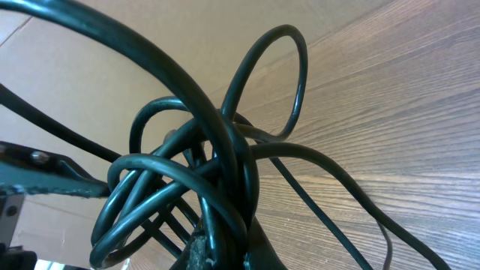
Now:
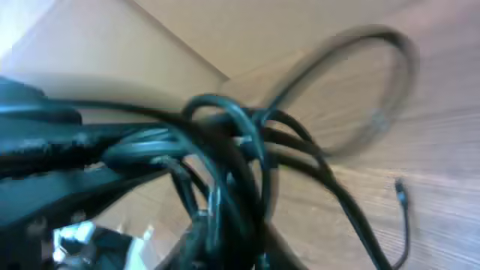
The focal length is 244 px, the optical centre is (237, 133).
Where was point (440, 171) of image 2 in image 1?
[394, 170]
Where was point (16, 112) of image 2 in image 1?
moved
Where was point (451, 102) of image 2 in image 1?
[397, 106]
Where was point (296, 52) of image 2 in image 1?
[260, 68]
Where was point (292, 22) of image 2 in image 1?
[253, 40]
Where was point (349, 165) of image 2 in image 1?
[316, 172]
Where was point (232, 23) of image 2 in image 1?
[197, 44]
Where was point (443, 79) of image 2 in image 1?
[388, 86]
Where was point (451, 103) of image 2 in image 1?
[397, 107]
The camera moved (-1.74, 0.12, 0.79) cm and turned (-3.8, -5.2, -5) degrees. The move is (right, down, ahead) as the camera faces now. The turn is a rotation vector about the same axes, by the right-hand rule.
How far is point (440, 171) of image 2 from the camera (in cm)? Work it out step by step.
Match in image 1: (394, 170)
Lens distortion: small
With the camera's turn undone = (394, 170) rotated by (3.8, 5.2, 5) degrees = (422, 171)
Parallax in x = 422 - 440 = -18 px
Pixels from centre = 422 - 237 = 185 px
Depth = (focal length * move right - pixels from centre * move ahead) / parallax = (244 * (-1.74) - 185 * 0.79) / (-18) = (-424.56 - 146.15) / (-18) = -570.71 / (-18) = 31.7 cm
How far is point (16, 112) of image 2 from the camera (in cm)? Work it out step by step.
Match in image 1: it moved, so can't triangulate
Depth ≈ 8.8 cm
